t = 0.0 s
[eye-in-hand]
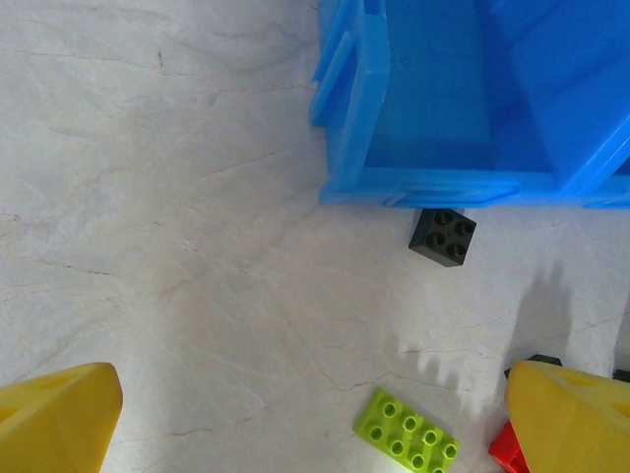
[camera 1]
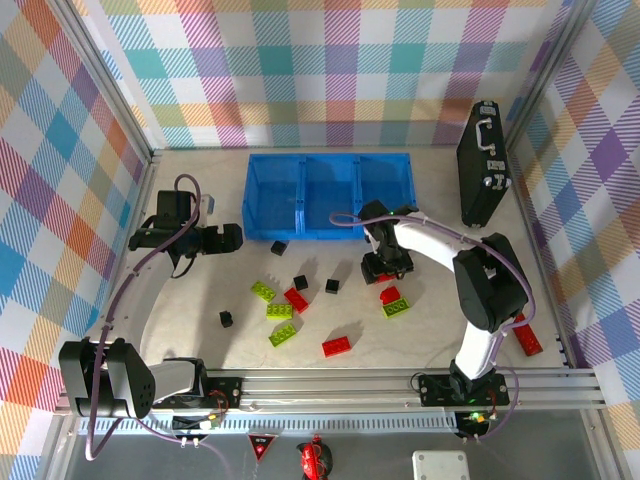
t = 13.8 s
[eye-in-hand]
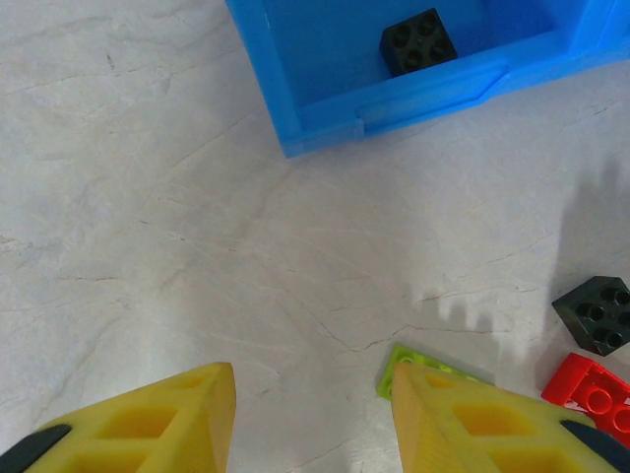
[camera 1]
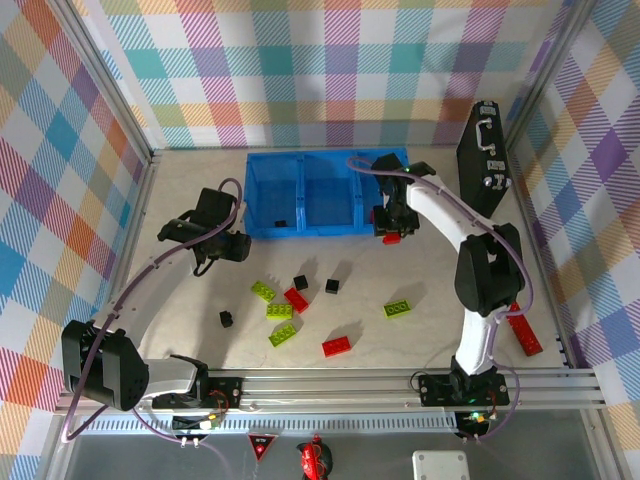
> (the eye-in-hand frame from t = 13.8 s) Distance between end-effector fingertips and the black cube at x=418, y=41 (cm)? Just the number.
19.9
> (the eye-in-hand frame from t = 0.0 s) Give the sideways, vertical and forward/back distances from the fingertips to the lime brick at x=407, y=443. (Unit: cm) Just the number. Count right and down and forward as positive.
[5.9, 14.5, 8.8]
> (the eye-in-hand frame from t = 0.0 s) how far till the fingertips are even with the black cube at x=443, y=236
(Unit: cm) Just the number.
15.6
